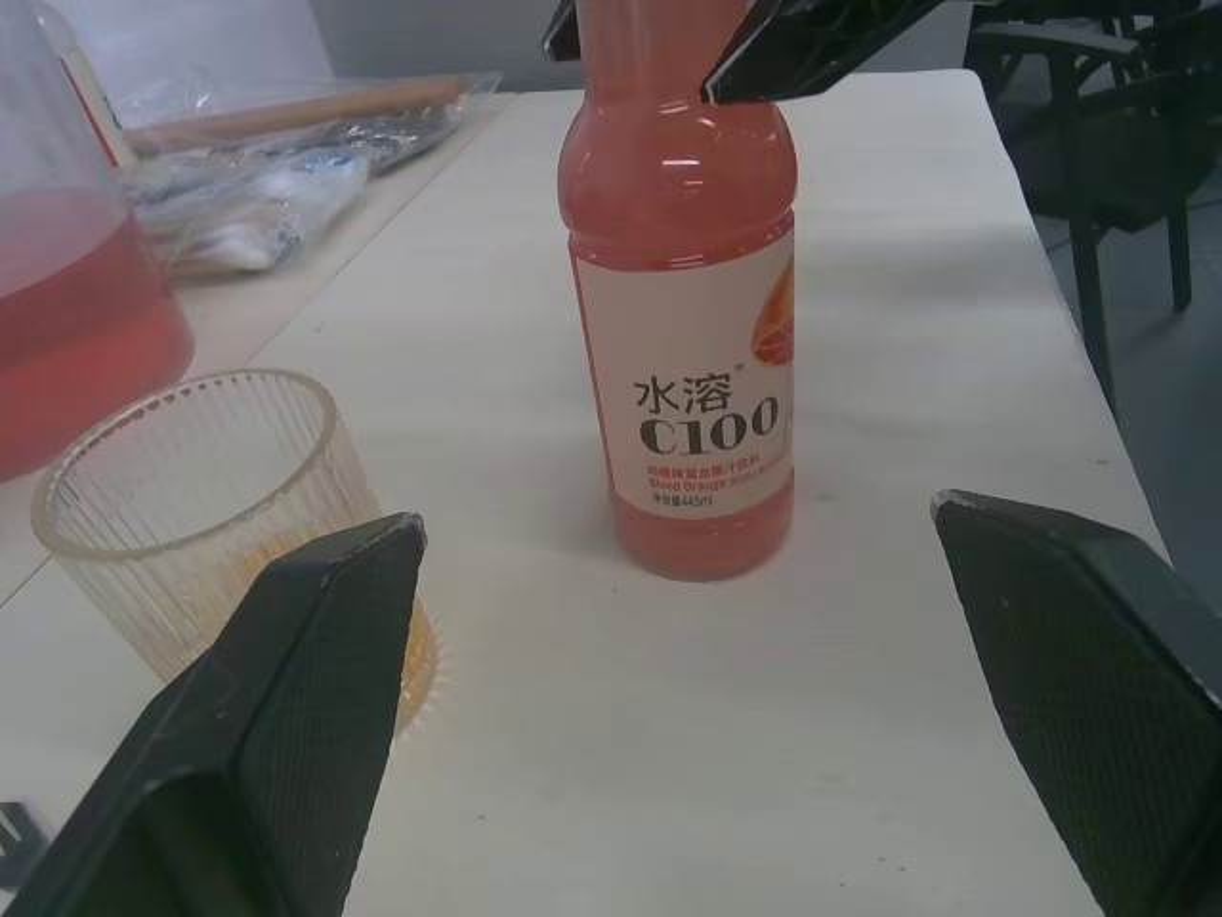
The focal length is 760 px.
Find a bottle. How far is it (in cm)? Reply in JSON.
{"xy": [676, 186], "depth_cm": 16.5}
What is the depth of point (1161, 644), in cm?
6.1
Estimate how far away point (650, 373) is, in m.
0.193
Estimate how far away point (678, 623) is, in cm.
22.4
